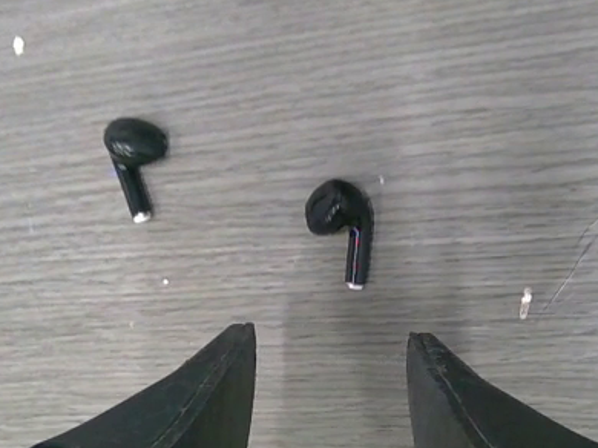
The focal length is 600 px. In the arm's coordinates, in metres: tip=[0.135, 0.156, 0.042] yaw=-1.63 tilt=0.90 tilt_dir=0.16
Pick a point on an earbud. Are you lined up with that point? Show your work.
Earbud: pixel (339, 204)
Going straight down, the gripper lands at: (357, 341)
Error right in the image ≈ -0.002 m
Error up in the image ≈ 0.040 m
Image right, in the arm's axes = (cos(yaw), sin(yaw)) = (cos(-1.63), sin(-1.63)) = (-0.059, -0.998)
Image up, in the arm's axes = (-sin(yaw), cos(yaw)) = (0.998, -0.059)
Move = error right × image right + error up × image up = -0.002 × (-0.059, -0.998) + 0.040 × (0.998, -0.059) = (0.040, 0.000) m
Goal = tip + move = (0.135, 0.156) + (0.040, 0.000) = (0.175, 0.156) m
Distance to move = √(0.040² + 0.000²) = 0.040 m
Lined up (within 0.02 m)? 0.040 ≥ 0.02, so no
